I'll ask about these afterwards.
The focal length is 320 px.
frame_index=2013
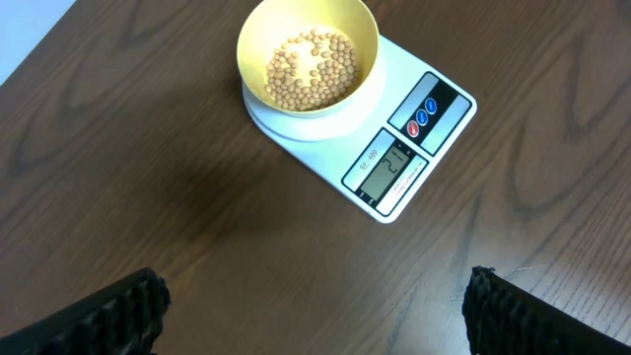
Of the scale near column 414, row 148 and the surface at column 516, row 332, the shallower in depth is the surface at column 516, row 332.
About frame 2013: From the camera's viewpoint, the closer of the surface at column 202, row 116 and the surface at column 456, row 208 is the surface at column 456, row 208.
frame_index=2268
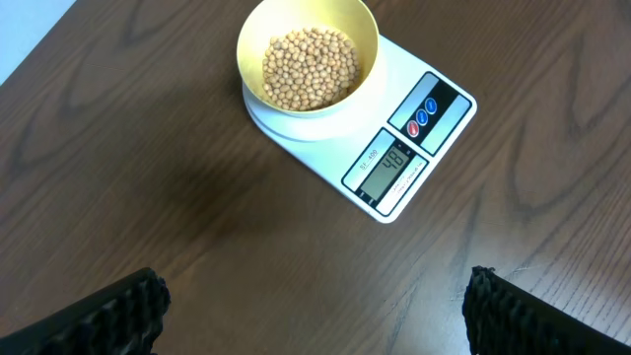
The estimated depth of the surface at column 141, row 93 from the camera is 369 millimeters.
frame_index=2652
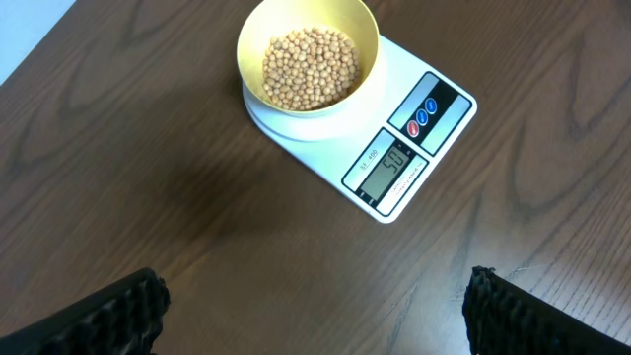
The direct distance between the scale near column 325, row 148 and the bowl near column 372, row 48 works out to 97 millimeters.
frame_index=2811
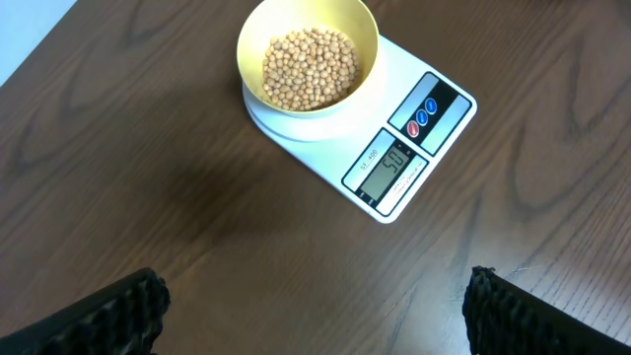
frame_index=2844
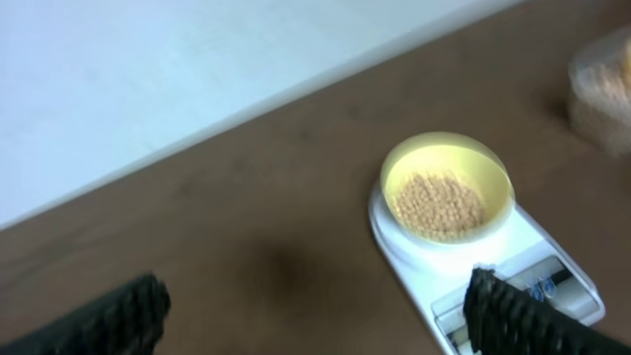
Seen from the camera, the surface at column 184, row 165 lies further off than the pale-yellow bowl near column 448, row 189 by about 166 millimeters.
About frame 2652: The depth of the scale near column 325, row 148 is 306 millimeters.
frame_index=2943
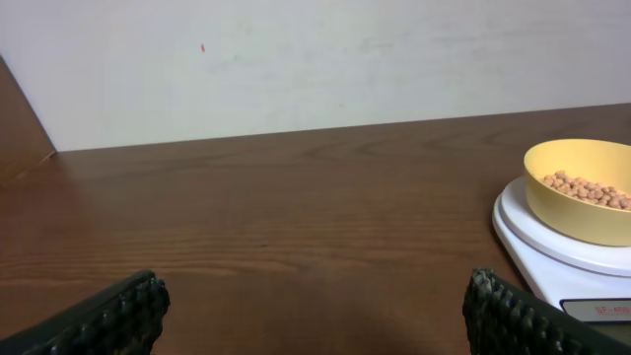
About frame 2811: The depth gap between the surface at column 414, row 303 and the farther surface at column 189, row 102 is 70 millimeters.
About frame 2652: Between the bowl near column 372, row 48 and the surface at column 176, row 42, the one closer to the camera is the bowl near column 372, row 48.
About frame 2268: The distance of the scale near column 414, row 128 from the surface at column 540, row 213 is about 140 millimeters.
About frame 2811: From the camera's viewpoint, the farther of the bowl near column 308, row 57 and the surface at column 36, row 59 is the surface at column 36, row 59.
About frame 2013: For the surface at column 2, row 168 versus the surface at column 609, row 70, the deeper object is the surface at column 2, row 168.
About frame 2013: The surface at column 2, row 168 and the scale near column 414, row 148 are 463 millimeters apart.
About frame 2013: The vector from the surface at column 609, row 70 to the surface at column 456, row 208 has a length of 208 millimeters.
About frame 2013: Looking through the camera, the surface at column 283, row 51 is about 304 millimeters away.
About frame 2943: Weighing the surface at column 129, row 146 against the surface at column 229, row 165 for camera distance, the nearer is the surface at column 229, row 165.
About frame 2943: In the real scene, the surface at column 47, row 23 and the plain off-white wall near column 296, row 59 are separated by 411 millimeters, point to point.
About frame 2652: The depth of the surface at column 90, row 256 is 333 millimeters.
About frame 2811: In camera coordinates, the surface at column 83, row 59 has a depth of 389 millimeters.
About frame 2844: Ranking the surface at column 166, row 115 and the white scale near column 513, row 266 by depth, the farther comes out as the surface at column 166, row 115.
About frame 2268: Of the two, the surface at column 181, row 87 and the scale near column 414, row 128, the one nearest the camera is the scale near column 414, row 128.
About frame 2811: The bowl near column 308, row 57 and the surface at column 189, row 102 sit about 151 millimeters from each other.
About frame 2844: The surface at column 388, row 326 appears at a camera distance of 317 millimeters.
